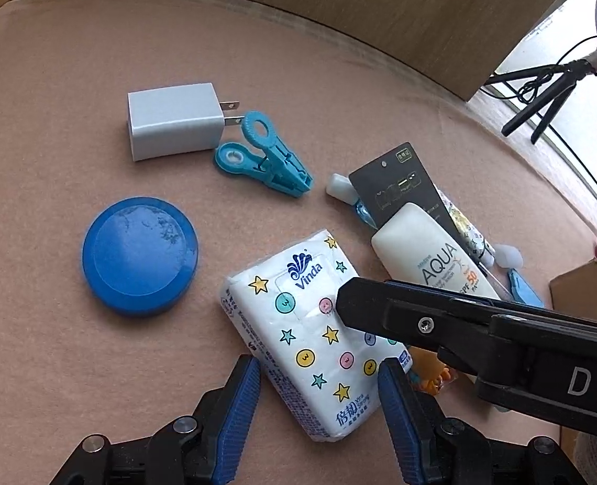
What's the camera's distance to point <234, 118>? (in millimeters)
163 millimeters
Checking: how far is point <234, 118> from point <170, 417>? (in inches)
5.8 inches
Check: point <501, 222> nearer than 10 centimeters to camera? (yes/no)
no
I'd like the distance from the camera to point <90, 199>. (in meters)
0.129 meters
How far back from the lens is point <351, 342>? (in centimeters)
11.7 centimeters
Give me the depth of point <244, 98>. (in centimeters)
19.3 centimeters
